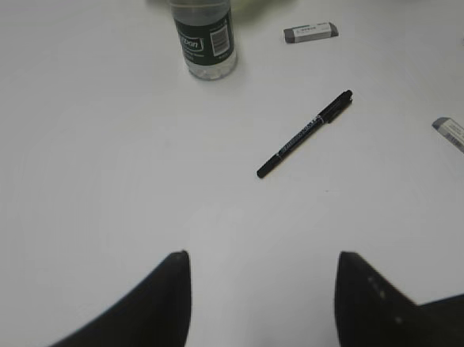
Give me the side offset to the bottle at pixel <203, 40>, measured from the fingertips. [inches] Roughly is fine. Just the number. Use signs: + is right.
-2

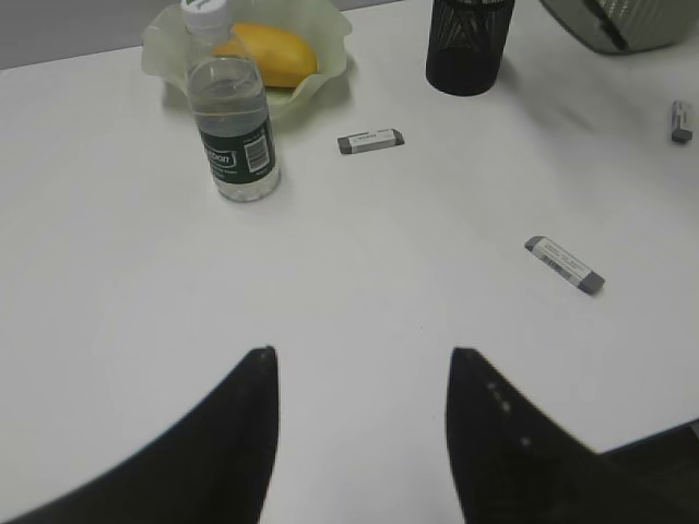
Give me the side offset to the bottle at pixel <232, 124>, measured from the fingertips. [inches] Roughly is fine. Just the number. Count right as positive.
-4

